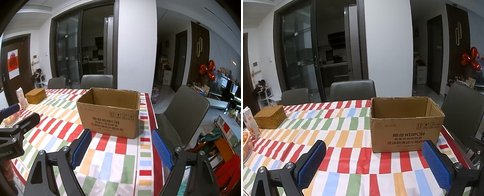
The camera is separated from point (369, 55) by 141.1 cm.
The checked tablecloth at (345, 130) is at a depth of 51.9 cm.
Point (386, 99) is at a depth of 44.3 cm.
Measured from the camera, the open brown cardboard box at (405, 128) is 31.5 cm away.
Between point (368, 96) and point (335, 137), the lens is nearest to point (335, 137).
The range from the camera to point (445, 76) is 219.0 cm.
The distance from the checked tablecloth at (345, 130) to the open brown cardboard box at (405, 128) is 29.8 cm.
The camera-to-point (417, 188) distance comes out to 22.3 cm.
